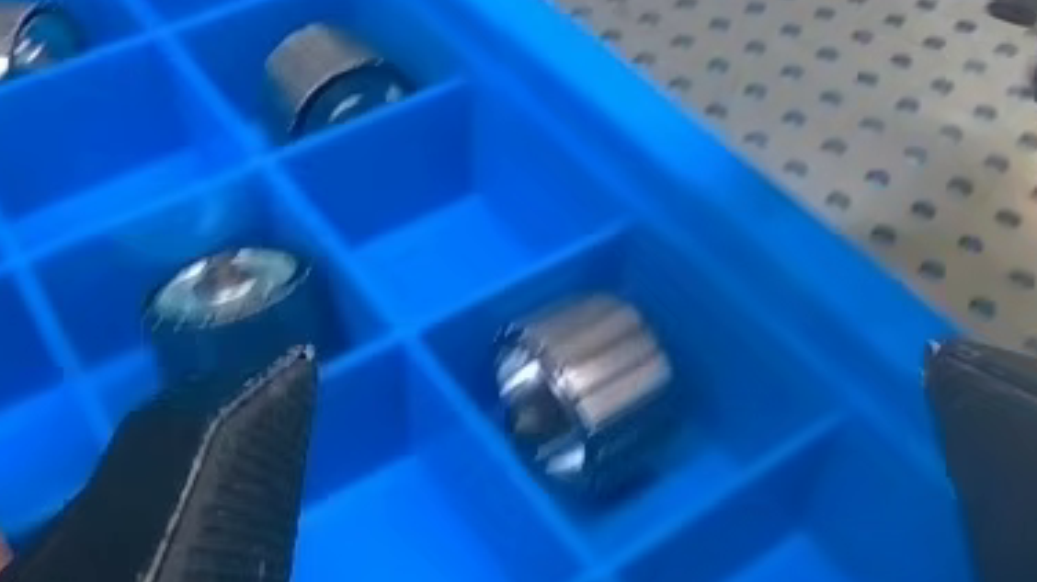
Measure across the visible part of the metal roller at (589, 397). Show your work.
Physical size ≈ 3.4 cm
Opposite edges: (546, 311), (630, 478)
Size in the image = sqrt((630 - 546)^2 + (478 - 311)^2) = 187 px
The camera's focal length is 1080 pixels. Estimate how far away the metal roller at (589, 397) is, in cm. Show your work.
Distance = focal length * physical size / size in the image = 1080 * 3.4 / 187 = 19.6 cm
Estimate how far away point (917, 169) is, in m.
0.281
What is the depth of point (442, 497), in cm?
20.3
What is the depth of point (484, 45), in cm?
23.1
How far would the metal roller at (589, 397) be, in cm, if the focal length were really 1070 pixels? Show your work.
Distance = focal length * physical size / size in the image = 1070 * 3.4 / 187 = 19.5 cm
